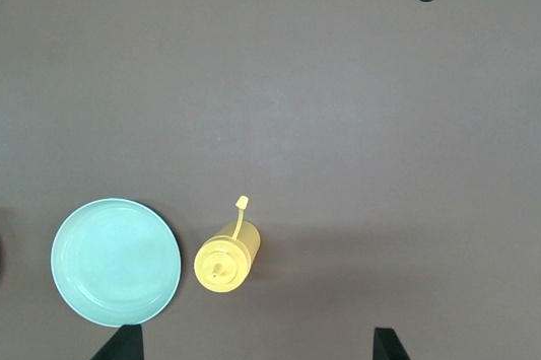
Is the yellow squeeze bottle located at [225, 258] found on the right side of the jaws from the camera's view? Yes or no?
No.

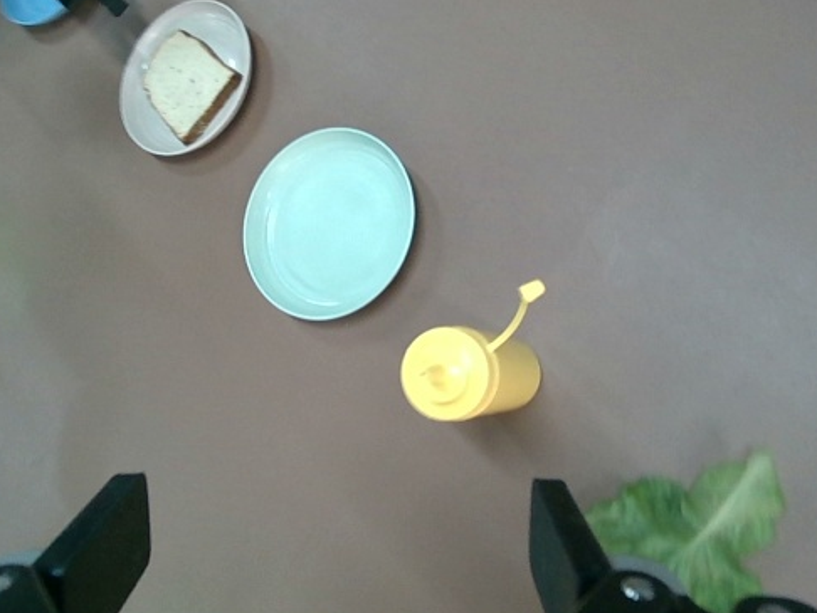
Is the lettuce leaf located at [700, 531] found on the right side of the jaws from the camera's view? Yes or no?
Yes.

